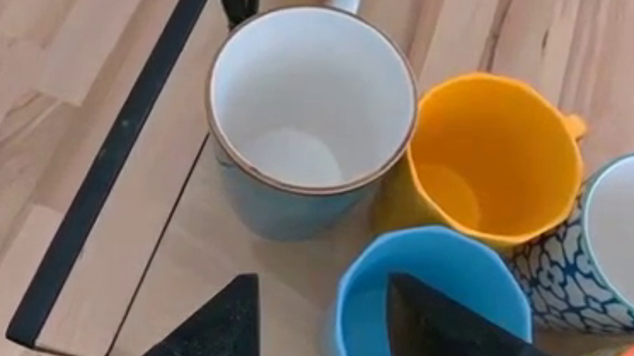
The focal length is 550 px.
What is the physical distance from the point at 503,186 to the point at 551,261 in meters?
0.063

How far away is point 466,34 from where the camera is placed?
0.478m

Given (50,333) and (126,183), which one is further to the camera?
(126,183)

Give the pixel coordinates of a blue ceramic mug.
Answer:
(459, 269)

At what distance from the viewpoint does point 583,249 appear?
0.854 feet

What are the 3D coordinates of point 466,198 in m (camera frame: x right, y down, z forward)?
(0.095, 0.014, 0.365)

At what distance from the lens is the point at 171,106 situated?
41.4cm

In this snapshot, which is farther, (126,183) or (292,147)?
(126,183)

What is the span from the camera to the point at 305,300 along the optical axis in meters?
0.336

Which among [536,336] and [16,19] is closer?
[536,336]

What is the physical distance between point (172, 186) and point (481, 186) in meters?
0.209

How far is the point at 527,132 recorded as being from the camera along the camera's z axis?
0.304 metres

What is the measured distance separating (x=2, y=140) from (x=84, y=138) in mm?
58

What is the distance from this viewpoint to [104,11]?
435 mm

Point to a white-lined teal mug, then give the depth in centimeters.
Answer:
[307, 120], 28.9 centimeters

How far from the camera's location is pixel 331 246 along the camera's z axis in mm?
352

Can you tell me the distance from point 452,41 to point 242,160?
304mm

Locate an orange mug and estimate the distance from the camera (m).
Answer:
(495, 152), 0.330 m

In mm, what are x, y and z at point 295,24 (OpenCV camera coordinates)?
(-11, -72, 265)

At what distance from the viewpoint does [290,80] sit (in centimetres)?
28.0
